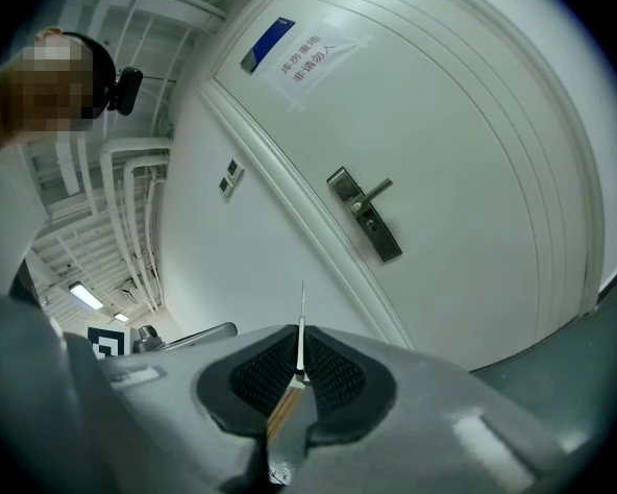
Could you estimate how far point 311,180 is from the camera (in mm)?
511

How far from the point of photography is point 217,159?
2.142 feet

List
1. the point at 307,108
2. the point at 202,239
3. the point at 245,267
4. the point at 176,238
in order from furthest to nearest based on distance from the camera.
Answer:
the point at 176,238 → the point at 202,239 → the point at 245,267 → the point at 307,108

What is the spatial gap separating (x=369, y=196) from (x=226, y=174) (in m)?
0.639

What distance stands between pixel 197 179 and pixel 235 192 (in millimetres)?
361

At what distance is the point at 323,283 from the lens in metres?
0.641

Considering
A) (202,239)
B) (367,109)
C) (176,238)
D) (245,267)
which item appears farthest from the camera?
(176,238)

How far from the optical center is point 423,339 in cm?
52.0

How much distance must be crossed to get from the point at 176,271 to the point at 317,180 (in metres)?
1.994

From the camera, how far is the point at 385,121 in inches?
13.67

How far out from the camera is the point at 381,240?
472 mm

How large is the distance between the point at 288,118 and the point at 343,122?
0.652 ft

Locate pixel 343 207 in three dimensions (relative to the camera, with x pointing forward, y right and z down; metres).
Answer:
(0.500, 0.114, -0.127)

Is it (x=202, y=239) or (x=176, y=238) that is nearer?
(x=202, y=239)

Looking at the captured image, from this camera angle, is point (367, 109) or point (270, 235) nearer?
point (367, 109)

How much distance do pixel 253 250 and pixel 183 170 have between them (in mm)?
768

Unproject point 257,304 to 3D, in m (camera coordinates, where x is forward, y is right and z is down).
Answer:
(0.914, -0.311, 0.359)

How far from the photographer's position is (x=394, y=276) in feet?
1.646

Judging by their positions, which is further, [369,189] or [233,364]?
[369,189]

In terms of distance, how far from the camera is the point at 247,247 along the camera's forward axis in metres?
0.769

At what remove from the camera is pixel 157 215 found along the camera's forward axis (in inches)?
52.35

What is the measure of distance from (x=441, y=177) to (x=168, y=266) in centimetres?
267.9

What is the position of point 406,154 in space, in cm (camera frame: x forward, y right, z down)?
(35.9, 27.2, -25.2)
